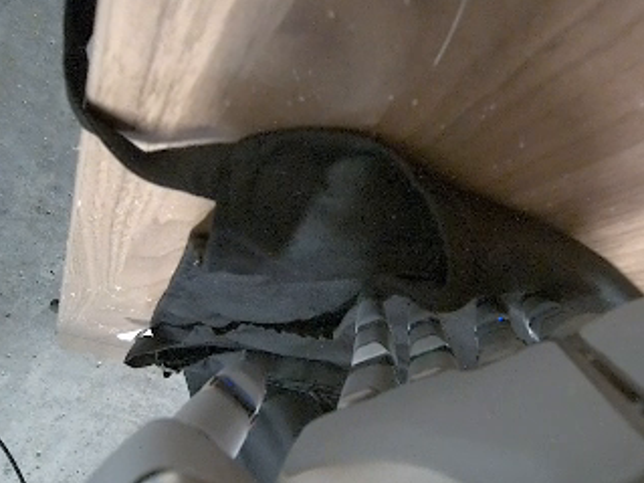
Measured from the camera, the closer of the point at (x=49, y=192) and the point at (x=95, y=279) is the point at (x=95, y=279).
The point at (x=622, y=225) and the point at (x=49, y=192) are 101 cm apart.
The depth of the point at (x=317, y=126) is 12 cm.
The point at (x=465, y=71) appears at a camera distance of 9 cm.
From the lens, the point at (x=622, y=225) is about 12 cm away.
